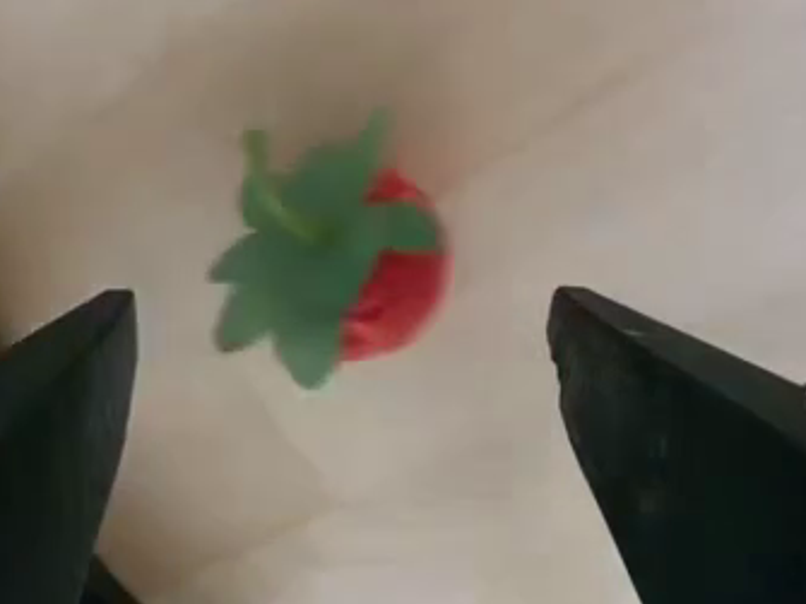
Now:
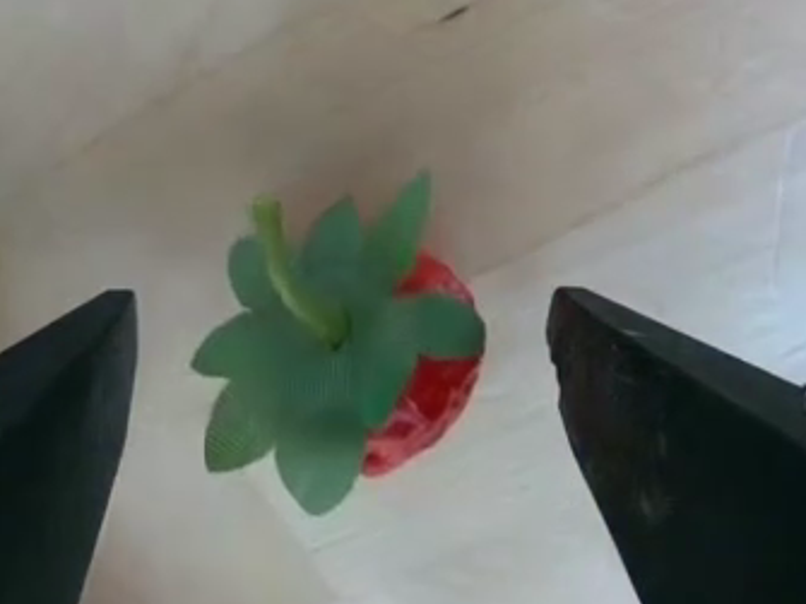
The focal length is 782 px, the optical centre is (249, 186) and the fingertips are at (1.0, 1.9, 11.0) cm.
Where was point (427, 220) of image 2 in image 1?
[390, 145]
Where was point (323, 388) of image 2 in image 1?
[310, 284]
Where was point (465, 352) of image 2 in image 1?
[426, 246]
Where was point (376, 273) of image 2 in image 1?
[352, 191]
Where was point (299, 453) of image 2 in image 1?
[291, 339]
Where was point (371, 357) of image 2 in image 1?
[348, 256]
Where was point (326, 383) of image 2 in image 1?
[312, 280]
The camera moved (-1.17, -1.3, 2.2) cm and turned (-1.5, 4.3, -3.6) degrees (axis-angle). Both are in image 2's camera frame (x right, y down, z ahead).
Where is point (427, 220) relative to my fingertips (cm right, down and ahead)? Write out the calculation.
Same point in image 1: (390, 145)
Lens distortion: small
Without the rotation = (390, 145) rotated by (1.5, -4.3, 3.6) degrees = (333, 132)
Parallax in x = 333 − 427 = -94 px
Pixels from centre = 333 − 249 = 84 px
Depth = (focal length × move right − pixels from centre × move ahead) / parallax = (782 × (-1.17) − 84 × 2.2) / (-94) = (-914.94 − 184.8) / (-94) = -1099.74 / (-94) = 11.7 cm
Right of the camera = (x − centre x) × depth / focal length = (427 − 249) × 11.7 / 782 = 2.7 cm
Down from the camera = (y − centre y) × depth / focal length = (220 − 186) × 11.7 / 782 = 0.5 cm
Offset = (right, down, depth) − fingertips = (2.7, 0.5, 11.7) − (1.0, 1.9, 11.0) = (1.7, -1.4, 0.7) cm
Would closing now pinch that exact spot? maybe
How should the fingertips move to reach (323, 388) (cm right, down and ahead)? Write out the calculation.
Same point in image 1: (310, 284)
Lens distortion: small
Without the rotation = (310, 284) rotated by (1.5, -4.3, 3.6) degrees = (246, 265)
Parallax in y = 265 − 388 = -123 px
Pixels from centre = 265 − 186 = 79 px
Depth = (focal length × move down − pixels from centre × move ahead) / parallax = (782 × (-1.3) − 79 × 2.2) / (-123) = (-1016.6 − 173.8) / (-123) = -1190.4 / (-123) = 9.7 cm
Right of the camera = (x − centre x) × depth / focal length = (323 − 249) × 9.7 / 782 = 0.9 cm
Down from the camera = (y − centre y) × depth / focal length = (388 − 186) × 9.7 / 782 = 2.5 cm
Offset = (right, down, depth) − fingertips = (0.9, 2.5, 9.7) − (1.0, 1.9, 11.0) = (-0.1, 0.6, -1.3) cm
Would closing now pinch that exact spot? yes
